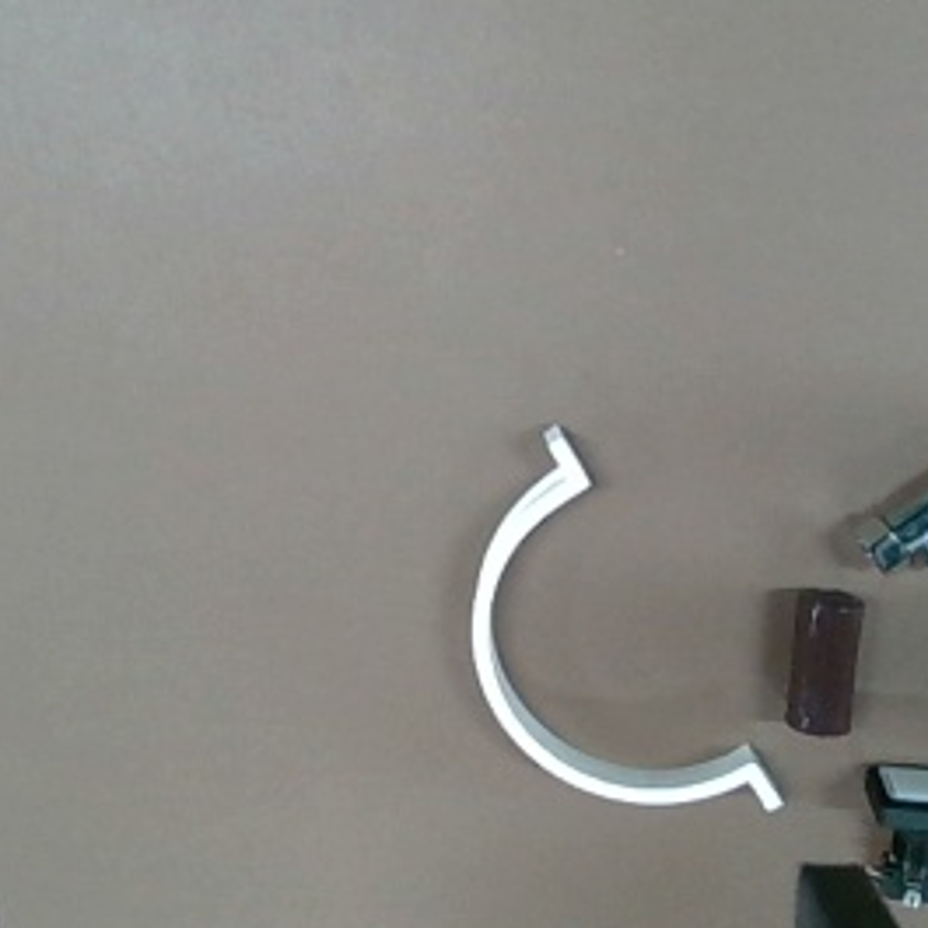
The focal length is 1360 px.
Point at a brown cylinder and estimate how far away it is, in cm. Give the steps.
Position in the image: (824, 642)
Edges: (815, 734), (831, 591)
Apparent size = √((831 − 815)² + (734 − 591)²) = 144 px
Real size ≈ 6.4 cm
Depth = focal length × real size ÷ apparent size = 1360 × 6.4 ÷ 144 = 60.4 cm
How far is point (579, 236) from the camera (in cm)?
59.6
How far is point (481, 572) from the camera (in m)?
0.611
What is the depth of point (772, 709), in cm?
62.8
